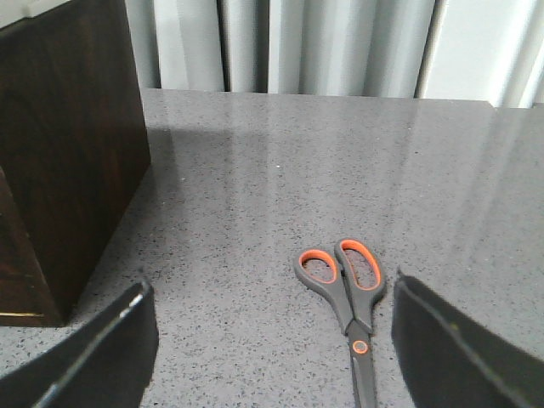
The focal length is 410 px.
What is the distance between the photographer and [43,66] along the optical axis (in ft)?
0.911

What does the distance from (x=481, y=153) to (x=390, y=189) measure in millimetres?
170

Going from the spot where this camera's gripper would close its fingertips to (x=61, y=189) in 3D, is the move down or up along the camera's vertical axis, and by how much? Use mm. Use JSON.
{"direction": "up", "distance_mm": 36}

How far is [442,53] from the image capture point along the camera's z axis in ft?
2.219

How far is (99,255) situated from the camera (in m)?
0.379

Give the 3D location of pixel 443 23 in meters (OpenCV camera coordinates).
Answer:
(0.259, -0.265, 0.648)

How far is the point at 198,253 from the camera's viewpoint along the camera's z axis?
0.392 metres

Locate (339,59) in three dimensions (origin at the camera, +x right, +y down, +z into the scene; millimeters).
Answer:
(107, -226, 695)

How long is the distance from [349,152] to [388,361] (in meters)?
0.310

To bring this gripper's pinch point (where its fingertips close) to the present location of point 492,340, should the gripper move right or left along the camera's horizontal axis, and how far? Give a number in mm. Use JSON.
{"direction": "right", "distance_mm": 41}

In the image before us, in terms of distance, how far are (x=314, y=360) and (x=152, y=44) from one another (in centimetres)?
59.4

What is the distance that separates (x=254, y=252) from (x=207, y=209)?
0.279 ft

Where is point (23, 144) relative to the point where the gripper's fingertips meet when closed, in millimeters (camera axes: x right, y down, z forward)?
(-156, -63, 141)

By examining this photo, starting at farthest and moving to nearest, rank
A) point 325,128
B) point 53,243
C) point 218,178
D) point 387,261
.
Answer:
point 325,128 → point 218,178 → point 387,261 → point 53,243

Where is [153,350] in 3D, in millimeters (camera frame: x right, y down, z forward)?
(-32, 41, 110)

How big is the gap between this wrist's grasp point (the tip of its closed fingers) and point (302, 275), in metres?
0.248

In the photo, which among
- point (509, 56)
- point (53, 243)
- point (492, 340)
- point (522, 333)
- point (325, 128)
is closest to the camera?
point (492, 340)

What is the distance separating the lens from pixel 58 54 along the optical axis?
29.5 centimetres

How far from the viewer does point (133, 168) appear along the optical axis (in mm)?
458

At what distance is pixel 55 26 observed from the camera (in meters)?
0.291

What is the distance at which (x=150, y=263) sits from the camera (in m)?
0.379

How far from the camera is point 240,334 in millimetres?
322

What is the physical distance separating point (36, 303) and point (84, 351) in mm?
270

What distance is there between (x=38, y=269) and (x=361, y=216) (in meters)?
0.302

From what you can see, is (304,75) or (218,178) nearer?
(218,178)

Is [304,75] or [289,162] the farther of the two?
[304,75]
